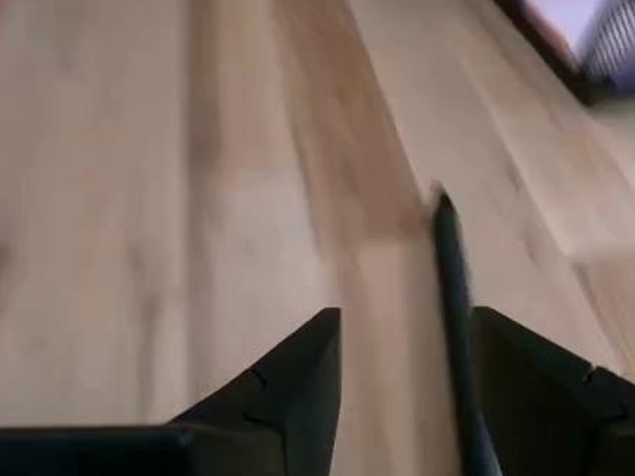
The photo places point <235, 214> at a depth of 181 mm.
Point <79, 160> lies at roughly 199 mm from the camera.
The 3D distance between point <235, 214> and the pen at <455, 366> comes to 96 mm.
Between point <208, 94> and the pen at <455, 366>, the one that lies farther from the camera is point <208, 94>.
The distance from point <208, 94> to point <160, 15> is 73 mm.
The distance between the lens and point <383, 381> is 142 mm.
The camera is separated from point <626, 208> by 178 mm.
